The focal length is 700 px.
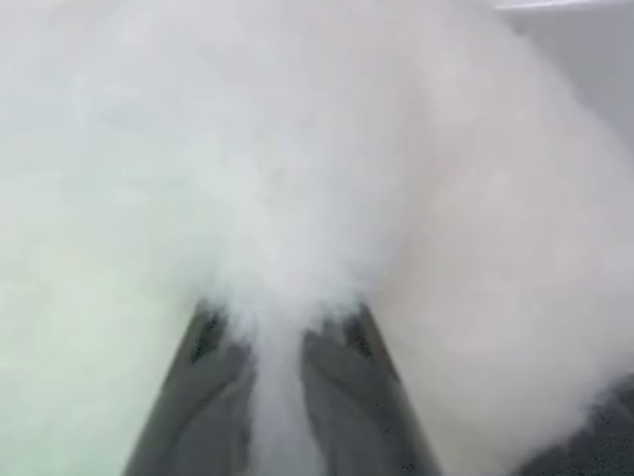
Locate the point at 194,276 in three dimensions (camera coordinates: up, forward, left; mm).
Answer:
(-5, 87, 16)

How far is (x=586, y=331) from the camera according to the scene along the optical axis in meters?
0.100

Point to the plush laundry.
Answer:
(195, 81)

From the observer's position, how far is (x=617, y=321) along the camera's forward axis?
4.02 inches

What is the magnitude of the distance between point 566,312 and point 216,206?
52 mm

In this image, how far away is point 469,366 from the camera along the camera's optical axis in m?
0.095

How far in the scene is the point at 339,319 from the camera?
0.085 meters

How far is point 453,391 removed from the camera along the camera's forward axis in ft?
0.309

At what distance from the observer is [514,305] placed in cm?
9.8

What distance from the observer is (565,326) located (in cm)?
9.9

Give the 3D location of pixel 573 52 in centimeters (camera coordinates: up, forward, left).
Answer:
(7.4, 27.6, -10.2)

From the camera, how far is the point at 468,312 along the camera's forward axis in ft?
0.314
